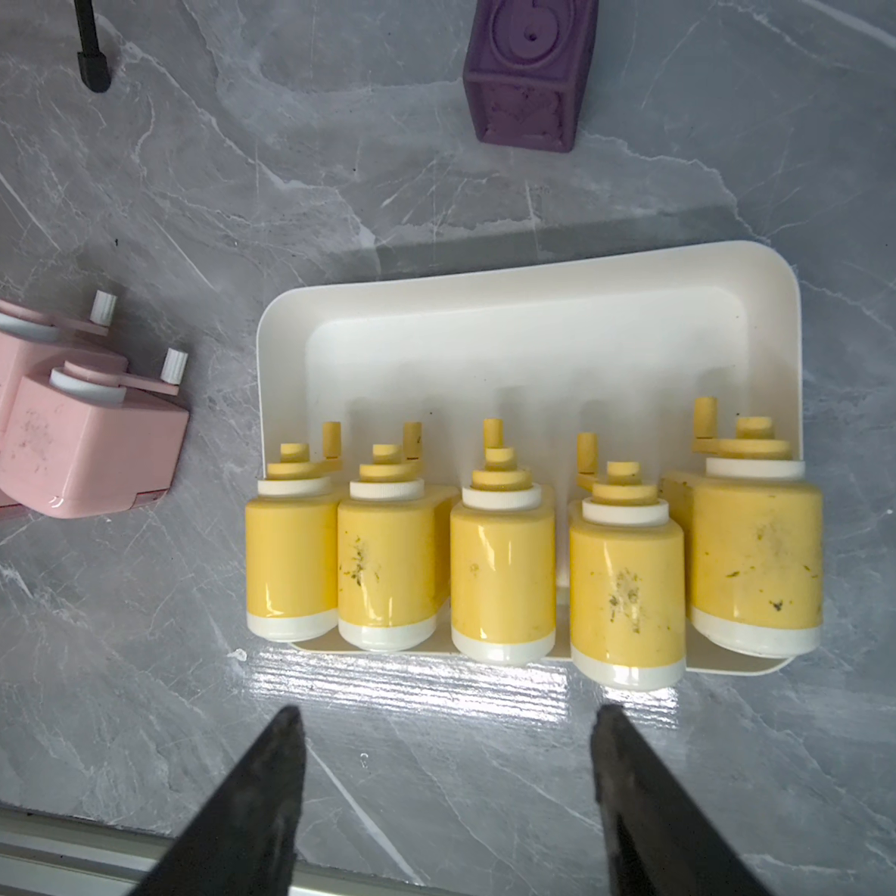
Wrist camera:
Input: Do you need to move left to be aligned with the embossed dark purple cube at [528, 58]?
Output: nope
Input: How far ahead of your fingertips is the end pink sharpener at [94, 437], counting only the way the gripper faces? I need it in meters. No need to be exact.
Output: approx. 0.18 meters
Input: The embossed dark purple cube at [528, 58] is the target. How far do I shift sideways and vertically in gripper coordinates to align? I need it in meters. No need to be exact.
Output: 0.03 meters to the right, then 0.13 meters up
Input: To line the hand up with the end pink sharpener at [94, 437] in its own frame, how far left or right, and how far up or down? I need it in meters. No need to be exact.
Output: 0.19 meters to the left, then 0.03 meters down
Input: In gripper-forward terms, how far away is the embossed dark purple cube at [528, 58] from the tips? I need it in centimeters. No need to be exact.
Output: approx. 23 centimeters
